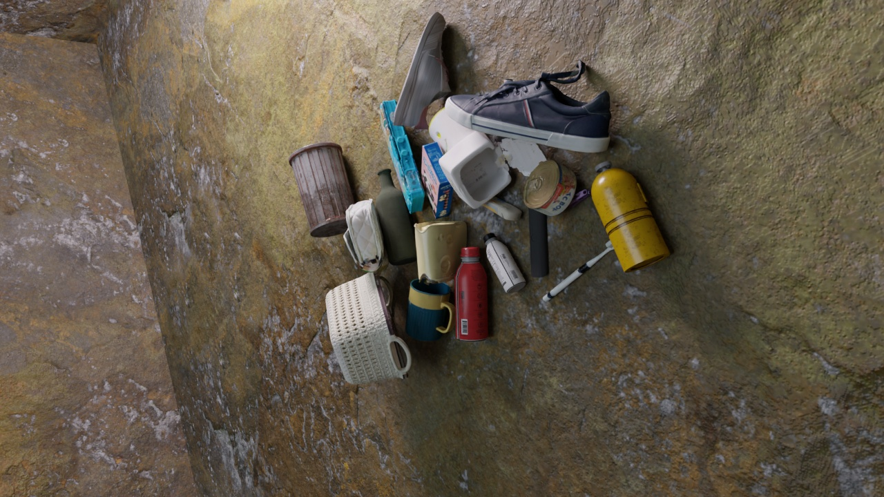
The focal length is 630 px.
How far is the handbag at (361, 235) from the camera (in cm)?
136.0
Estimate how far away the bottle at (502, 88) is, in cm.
112.2
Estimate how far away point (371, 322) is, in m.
1.25
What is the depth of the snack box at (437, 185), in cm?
122.2
